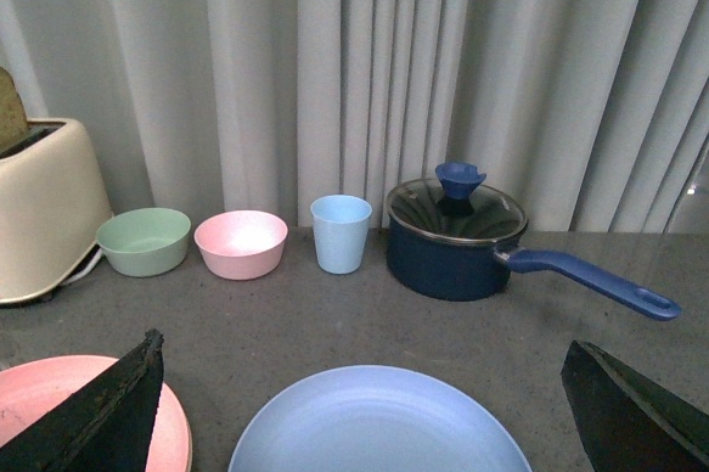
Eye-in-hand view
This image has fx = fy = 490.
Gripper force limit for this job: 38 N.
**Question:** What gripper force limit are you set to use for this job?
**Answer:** 38 N

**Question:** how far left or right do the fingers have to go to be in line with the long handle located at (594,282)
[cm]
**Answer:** right 24.7

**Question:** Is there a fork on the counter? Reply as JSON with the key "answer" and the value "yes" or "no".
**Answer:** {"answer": "no"}

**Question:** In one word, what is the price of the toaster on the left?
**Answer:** Unknown

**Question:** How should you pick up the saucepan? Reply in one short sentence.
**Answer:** Grip it firmly by its side handle and keep it level so the lid doesn't slide off.

